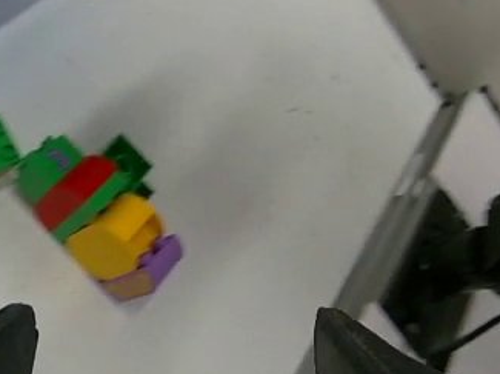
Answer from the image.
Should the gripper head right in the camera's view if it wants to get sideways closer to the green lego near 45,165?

no

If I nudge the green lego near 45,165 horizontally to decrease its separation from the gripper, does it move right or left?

right

